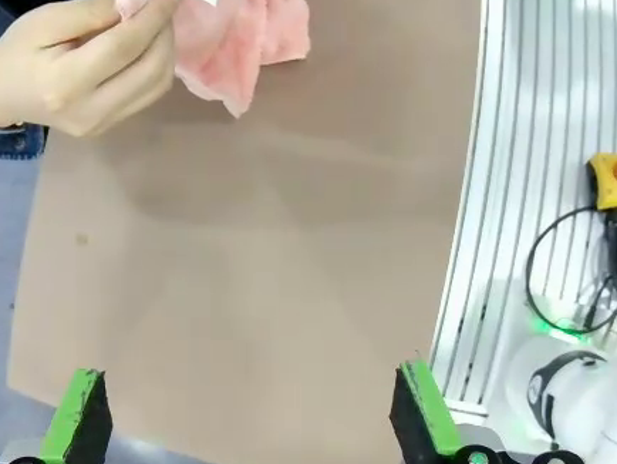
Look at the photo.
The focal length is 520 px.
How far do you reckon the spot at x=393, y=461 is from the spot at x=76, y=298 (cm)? The 3D distance between the spot at x=393, y=461 and the spot at x=76, y=298 comes to 49.4 centimeters.
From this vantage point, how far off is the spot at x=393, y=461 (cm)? The depth of the spot at x=393, y=461 is 61.6 centimeters.
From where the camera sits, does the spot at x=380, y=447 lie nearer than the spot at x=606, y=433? no
